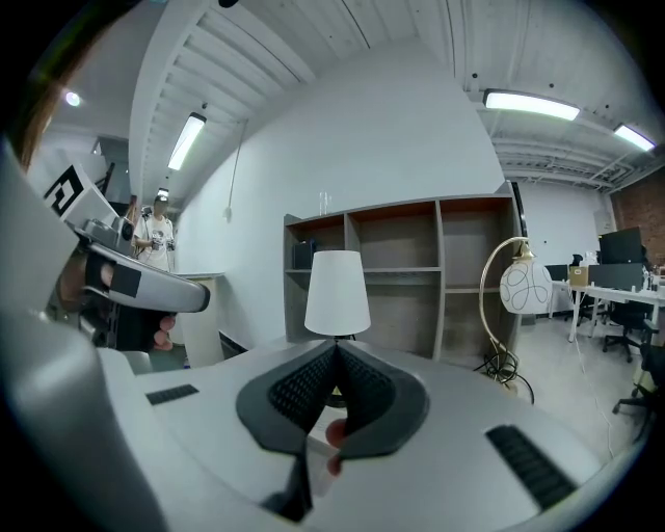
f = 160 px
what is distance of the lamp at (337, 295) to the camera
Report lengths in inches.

The depth is 12.2 in.

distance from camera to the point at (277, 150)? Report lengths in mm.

986 mm or so.

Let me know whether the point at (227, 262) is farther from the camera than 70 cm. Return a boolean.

True

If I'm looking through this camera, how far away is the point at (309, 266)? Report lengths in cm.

About 67.9 cm.

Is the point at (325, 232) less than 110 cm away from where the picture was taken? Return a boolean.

True

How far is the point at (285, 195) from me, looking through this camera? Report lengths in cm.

It's 91.8 cm away.

